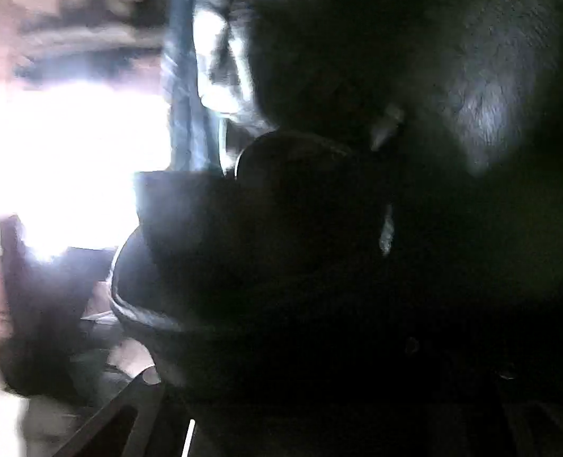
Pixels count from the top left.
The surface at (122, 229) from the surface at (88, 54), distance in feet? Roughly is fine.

~4 ft

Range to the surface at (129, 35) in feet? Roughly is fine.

~4 ft

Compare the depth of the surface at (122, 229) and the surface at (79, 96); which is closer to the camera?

the surface at (79, 96)

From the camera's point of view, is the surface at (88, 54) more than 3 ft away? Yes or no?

yes

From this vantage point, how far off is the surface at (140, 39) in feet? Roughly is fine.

~5 ft

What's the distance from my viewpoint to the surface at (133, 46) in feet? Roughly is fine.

~5 ft

